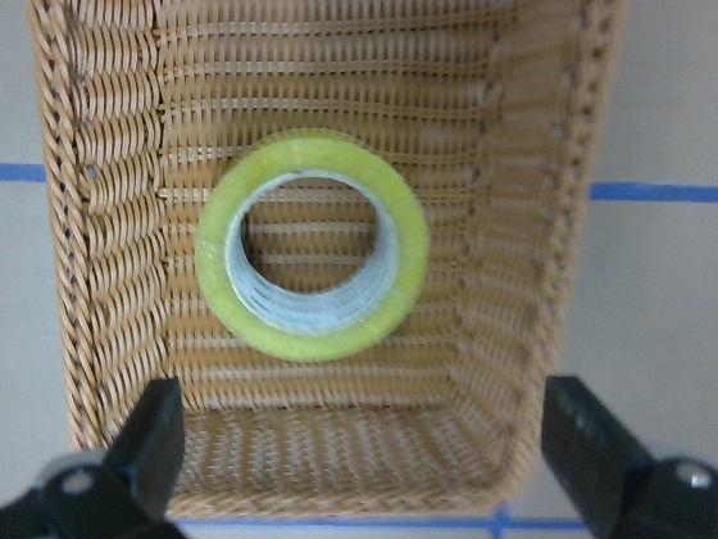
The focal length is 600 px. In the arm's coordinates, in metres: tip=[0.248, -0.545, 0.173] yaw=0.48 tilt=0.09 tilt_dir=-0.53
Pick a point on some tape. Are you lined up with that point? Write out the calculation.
Tape: at (328, 324)
Where the gripper would land: (330, 224)
Error right in the picture ≈ -0.004 m
Error up in the picture ≈ -0.040 m
Picture right, in the arm's axes = (cos(yaw), sin(yaw)) = (cos(0.48), sin(0.48)) = (0.887, 0.462)
Picture up, in the arm's axes = (-sin(yaw), cos(yaw)) = (-0.462, 0.887)
Move = error right × picture right + error up × picture up = -0.004 × (0.887, 0.462) + (-0.040) × (-0.462, 0.887) = (0.015, -0.037) m
Goal = tip + move = (0.248, -0.545) + (0.015, -0.037) = (0.263, -0.582) m
Distance to move = √(0.015² + (-0.037)²) = 0.040 m
Lined up (within 0.02 m)? 0.040 ≥ 0.02, so no
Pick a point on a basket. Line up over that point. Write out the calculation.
Basket: at (457, 54)
Where the gripper would land: (330, 224)
Error right in the picture ≈ 0.066 m
Error up in the picture ≈ 0.087 m
Picture right, in the arm's axes = (cos(yaw), sin(yaw)) = (cos(0.48), sin(0.48)) = (0.887, 0.462)
Picture up, in the arm's axes = (-sin(yaw), cos(yaw)) = (-0.462, 0.887)
Move = error right × picture right + error up × picture up = 0.066 × (0.887, 0.462) + 0.087 × (-0.462, 0.887) = (0.018, 0.108) m
Goal = tip + move = (0.248, -0.545) + (0.018, 0.108) = (0.266, -0.437) m
Distance to move = √(0.018² + 0.108²) = 0.109 m
Lined up already (within 0.02 m)? 0.109 ≥ 0.02, so no
